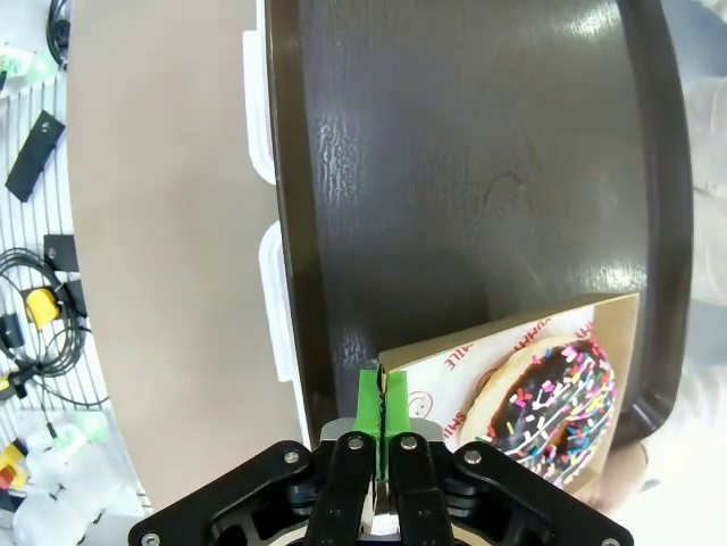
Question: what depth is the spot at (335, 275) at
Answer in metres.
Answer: Roughly 0.215 m.

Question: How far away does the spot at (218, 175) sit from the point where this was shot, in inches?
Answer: The camera is 16.7 in from the spot at (218, 175).

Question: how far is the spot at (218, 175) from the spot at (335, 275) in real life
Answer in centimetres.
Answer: Looks like 27.9 cm.

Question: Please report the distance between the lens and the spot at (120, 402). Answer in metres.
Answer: Approximately 0.458 m.

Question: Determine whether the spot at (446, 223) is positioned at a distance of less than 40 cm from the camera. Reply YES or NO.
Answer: YES

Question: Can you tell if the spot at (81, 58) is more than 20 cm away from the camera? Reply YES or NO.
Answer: YES

